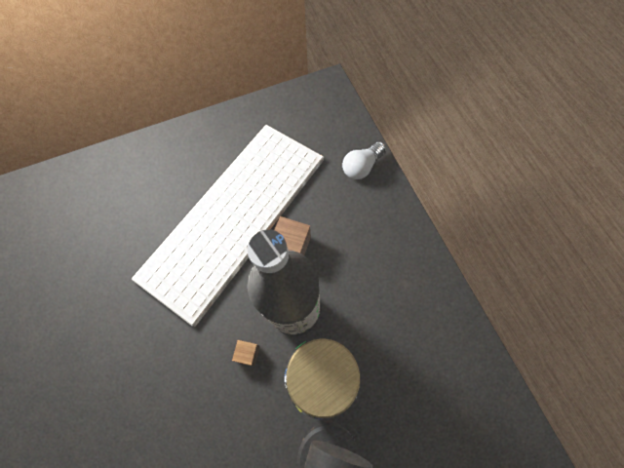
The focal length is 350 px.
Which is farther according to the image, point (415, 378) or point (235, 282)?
point (235, 282)

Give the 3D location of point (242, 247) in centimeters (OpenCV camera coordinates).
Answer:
(-11.3, 2.1, 57.0)

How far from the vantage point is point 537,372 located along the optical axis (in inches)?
52.88

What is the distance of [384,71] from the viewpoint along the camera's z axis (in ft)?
6.280

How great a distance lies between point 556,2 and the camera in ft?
6.797

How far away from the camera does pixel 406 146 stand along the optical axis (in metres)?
1.733

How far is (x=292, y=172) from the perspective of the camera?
61.8 centimetres

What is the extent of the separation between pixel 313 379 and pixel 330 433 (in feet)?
0.405

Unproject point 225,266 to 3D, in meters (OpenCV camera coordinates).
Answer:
(-0.137, 0.052, 0.556)

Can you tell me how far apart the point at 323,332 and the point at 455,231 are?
1.217 metres

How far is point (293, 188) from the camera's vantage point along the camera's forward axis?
1.991 feet

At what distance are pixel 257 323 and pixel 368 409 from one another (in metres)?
0.201

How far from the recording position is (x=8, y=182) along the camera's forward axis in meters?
0.644

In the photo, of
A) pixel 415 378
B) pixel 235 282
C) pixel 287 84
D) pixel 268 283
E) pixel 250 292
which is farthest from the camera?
pixel 287 84

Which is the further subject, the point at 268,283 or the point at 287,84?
the point at 287,84

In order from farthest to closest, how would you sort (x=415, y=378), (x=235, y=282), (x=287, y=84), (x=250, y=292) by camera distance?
(x=287, y=84) → (x=235, y=282) → (x=415, y=378) → (x=250, y=292)

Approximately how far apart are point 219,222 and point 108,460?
0.366 meters

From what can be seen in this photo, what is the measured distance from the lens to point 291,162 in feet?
2.043

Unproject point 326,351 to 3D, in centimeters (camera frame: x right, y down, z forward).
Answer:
(1.6, 13.1, 39.0)

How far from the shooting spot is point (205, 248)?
568 millimetres

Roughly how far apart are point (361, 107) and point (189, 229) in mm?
397

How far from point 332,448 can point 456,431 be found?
223 mm
